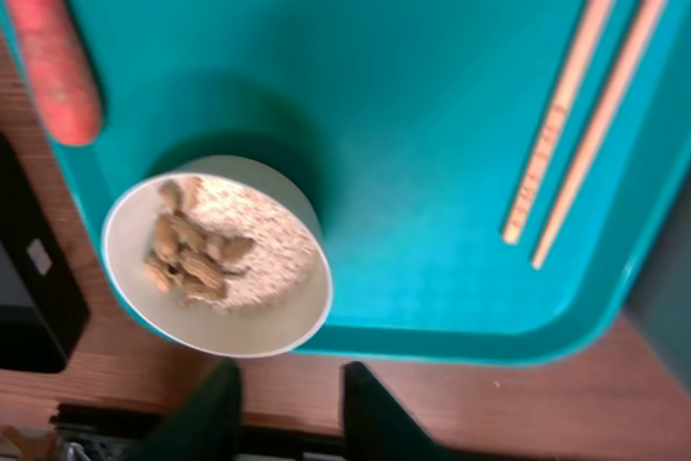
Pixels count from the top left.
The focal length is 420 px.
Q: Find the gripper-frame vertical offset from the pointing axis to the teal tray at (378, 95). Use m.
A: up by 0.04 m
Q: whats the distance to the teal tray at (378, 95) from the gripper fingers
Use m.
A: 0.14 m
